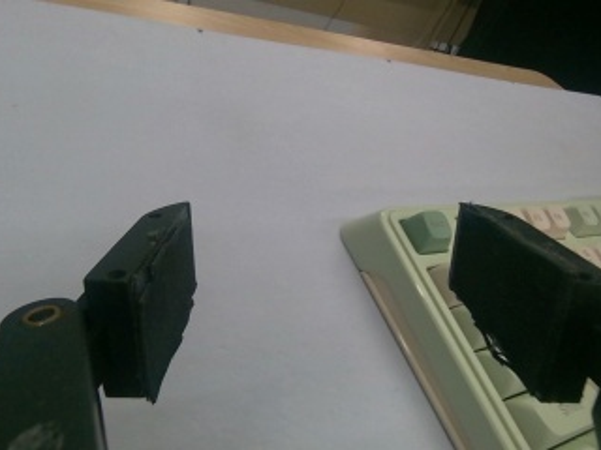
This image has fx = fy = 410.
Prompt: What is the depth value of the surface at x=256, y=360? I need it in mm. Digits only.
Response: 154

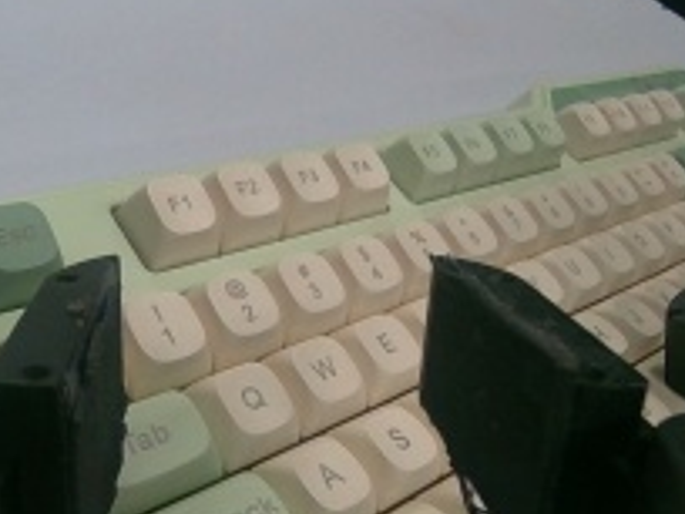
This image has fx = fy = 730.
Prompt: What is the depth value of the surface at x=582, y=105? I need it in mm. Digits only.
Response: 274

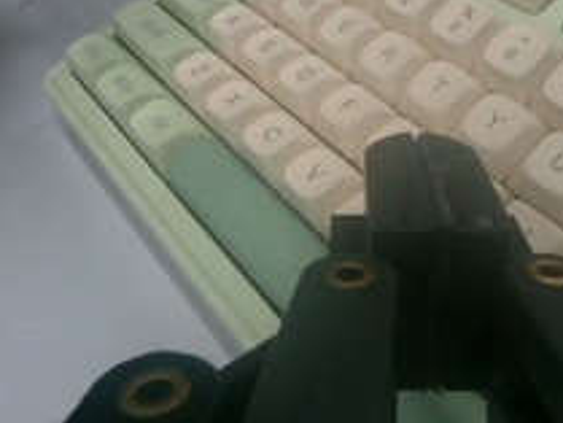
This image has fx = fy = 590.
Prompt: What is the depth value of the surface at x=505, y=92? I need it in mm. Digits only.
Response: 137

